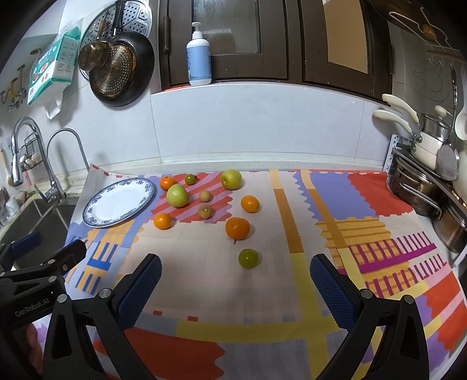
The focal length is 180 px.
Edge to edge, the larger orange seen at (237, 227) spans 40 mm.
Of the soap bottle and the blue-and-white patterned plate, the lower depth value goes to the soap bottle.
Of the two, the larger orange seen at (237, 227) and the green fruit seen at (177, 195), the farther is the green fruit.
